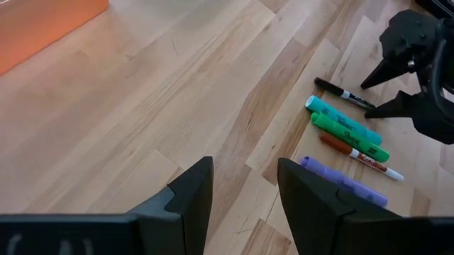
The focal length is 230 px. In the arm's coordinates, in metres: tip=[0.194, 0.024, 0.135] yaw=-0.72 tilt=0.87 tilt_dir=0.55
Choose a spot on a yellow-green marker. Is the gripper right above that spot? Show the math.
Yellow-green marker: pixel (322, 121)
Spot straight below the gripper: (192, 209)
Offset right in the image ≈ 0.161 m
Offset up in the image ≈ 0.116 m
Image right, in the arm's axes = (cos(yaw), sin(yaw)) = (cos(-0.72), sin(-0.72)) = (0.752, -0.659)
Image up, in the arm's axes = (-sin(yaw), cos(yaw)) = (0.659, 0.752)
Move = offset right × image right + offset up × image up = 0.161 × (0.752, -0.659) + 0.116 × (0.659, 0.752) = (0.198, -0.019) m
Target = tip + move = (0.194, 0.024) + (0.198, -0.019) = (0.392, 0.005) m
Length of the move = √(0.198² + (-0.019)²) = 0.199 m
Lined up (within 0.02 m)? 0.199 ≥ 0.02, so no
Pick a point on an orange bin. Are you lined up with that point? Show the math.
Orange bin: pixel (37, 20)
Spot straight below the gripper: (192, 209)
Offset right in the image ≈ -0.166 m
Offset up in the image ≈ 0.155 m
Image right, in the arm's axes = (cos(yaw), sin(yaw)) = (cos(-0.72), sin(-0.72)) = (0.752, -0.659)
Image up, in the arm's axes = (-sin(yaw), cos(yaw)) = (0.659, 0.752)
Move = offset right × image right + offset up × image up = -0.166 × (0.752, -0.659) + 0.155 × (0.659, 0.752) = (-0.023, 0.226) m
Target = tip + move = (0.194, 0.024) + (-0.023, 0.226) = (0.171, 0.250) m
Length of the move = √((-0.023)² + 0.226²) = 0.227 m
Lined up (within 0.02 m)? 0.227 ≥ 0.02, so no
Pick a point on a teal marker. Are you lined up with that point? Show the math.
Teal marker: pixel (316, 105)
Spot straight below the gripper: (192, 209)
Offset right in the image ≈ 0.154 m
Offset up in the image ≈ 0.139 m
Image right, in the arm's axes = (cos(yaw), sin(yaw)) = (cos(-0.72), sin(-0.72)) = (0.752, -0.659)
Image up, in the arm's axes = (-sin(yaw), cos(yaw)) = (0.659, 0.752)
Move = offset right × image right + offset up × image up = 0.154 × (0.752, -0.659) + 0.139 × (0.659, 0.752) = (0.207, 0.003) m
Target = tip + move = (0.194, 0.024) + (0.207, 0.003) = (0.401, 0.027) m
Length of the move = √(0.207² + 0.003²) = 0.207 m
Lined up (within 0.02 m)? 0.207 ≥ 0.02, so no
